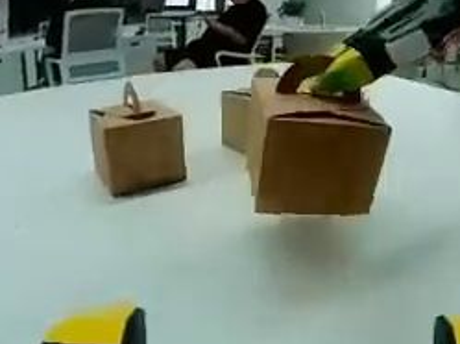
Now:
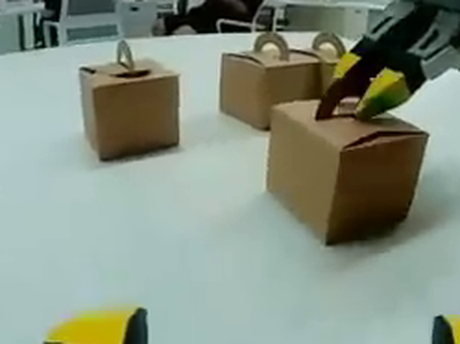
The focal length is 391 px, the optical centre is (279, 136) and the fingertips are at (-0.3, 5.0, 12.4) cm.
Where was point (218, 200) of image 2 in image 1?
[225, 230]
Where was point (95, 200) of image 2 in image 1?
[110, 233]
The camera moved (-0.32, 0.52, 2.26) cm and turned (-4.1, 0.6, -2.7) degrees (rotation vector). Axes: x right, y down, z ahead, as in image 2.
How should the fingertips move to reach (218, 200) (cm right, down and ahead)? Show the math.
Match in image 1: (225, 230)
Lens distortion: small
Corrected for the turn = (225, 230) rotated by (4.1, -0.6, 2.7) degrees = (218, 198)
Parallax in y = 198 - 200 = -2 px, too small to triangulate
Depth by eye: about 33.8 cm
Right of the camera = (x - centre x) * depth / focal length = (218 - 279) * 33.8 / 391 = -5.3 cm
Down from the camera = (y - centre y) * depth / focal length = (200 - 136) * 33.8 / 391 = 5.5 cm
From the fingertips = (right, down, depth) - fingertips = (-5.3, 5.5, 33.8) - (-0.3, 5.0, 12.4) = (-5.0, 0.5, 21.4) cm
Is that point where the fingertips would close? no
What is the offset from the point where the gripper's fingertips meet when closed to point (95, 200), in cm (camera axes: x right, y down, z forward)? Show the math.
Match in image 1: (110, 233)
Lens distortion: too large to triangulate
Depth by eye: about 31.5 cm
Right of the camera: about -16.3 cm
Down from the camera: about 5.6 cm
From the fingertips = (right, down, depth) - fingertips = (-16.3, 5.6, 31.5) - (-0.3, 5.0, 12.4) = (-16.0, 0.6, 19.1) cm
Is that point where the fingertips would close? no
